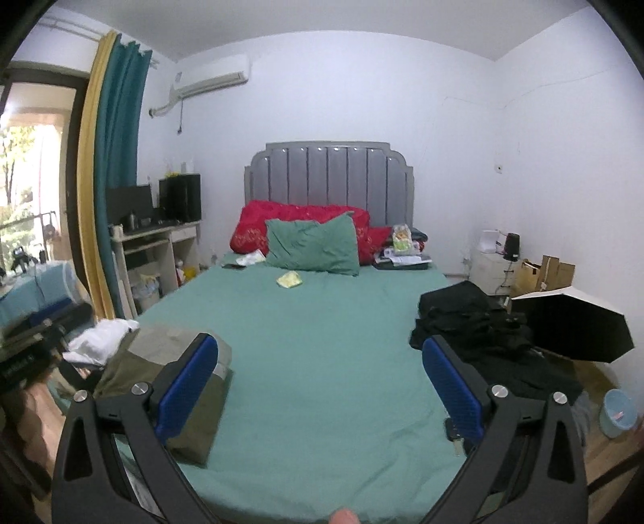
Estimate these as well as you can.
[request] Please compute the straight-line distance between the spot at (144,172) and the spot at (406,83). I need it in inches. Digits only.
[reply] 97.2
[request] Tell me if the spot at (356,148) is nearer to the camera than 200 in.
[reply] yes
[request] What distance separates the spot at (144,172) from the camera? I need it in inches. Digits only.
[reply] 67.3
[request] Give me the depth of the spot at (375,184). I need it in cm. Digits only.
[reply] 187.4
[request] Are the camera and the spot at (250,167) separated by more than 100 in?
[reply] no
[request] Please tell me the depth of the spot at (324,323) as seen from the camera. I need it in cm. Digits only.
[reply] 86.1
